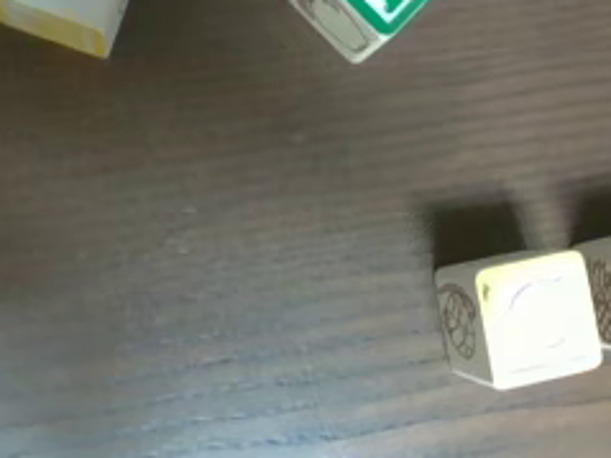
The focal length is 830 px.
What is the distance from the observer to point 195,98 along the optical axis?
0.224 m

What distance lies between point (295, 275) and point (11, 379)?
0.079 meters

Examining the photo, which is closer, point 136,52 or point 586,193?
point 136,52

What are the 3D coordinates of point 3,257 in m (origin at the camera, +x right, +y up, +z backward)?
(-0.078, -0.007, -0.213)

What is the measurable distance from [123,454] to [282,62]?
0.113 m

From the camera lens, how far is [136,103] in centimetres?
22.1

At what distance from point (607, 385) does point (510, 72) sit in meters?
0.095

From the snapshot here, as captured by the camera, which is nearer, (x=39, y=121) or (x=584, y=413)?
(x=39, y=121)

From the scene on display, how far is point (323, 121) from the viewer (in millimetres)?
231

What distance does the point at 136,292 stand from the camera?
0.721 ft

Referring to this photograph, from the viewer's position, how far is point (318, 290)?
229 mm

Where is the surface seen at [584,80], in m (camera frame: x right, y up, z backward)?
(0.083, 0.044, -0.247)

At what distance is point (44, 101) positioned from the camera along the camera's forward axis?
216 millimetres

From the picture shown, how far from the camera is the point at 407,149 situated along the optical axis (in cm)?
23.6

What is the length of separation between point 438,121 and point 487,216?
0.030 metres

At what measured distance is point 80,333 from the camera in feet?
0.711

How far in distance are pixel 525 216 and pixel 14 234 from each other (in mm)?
142

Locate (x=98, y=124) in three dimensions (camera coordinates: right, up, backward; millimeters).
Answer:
(-55, 28, -219)

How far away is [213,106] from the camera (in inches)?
8.87
